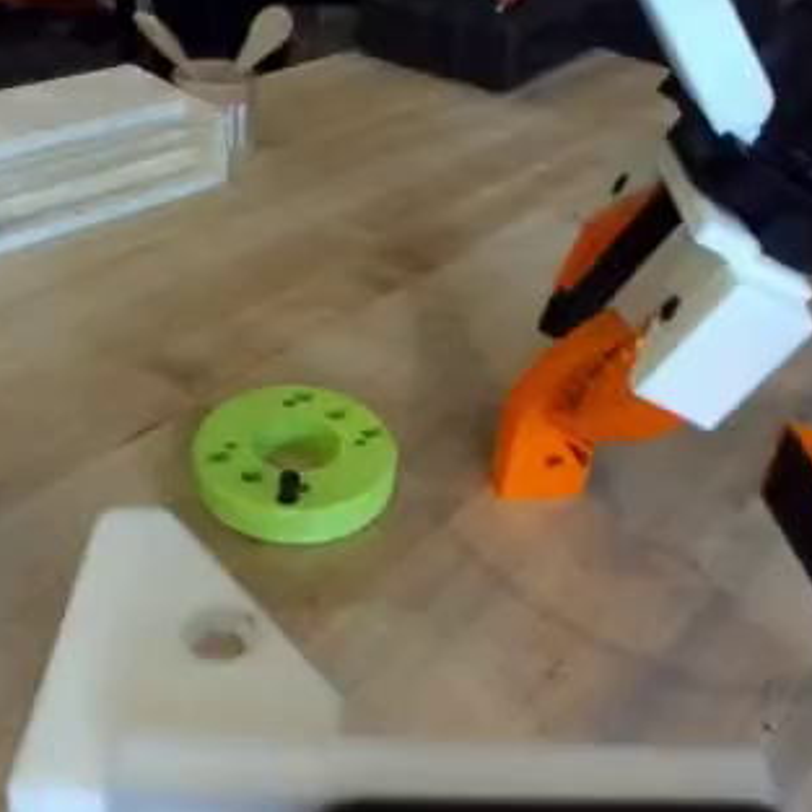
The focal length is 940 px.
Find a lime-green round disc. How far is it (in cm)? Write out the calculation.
Pixel: (297, 450)
Edge pixels: (193, 464), (395, 464)
Span in the image = 395 - 193 = 202 px
True span ~ 8.6 cm
Depth = focal length * true span / span in the image = 940 * 8.6 / 202 = 40.0 cm
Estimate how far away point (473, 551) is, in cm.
39.6
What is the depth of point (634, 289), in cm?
36.2
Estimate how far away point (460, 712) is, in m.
0.333
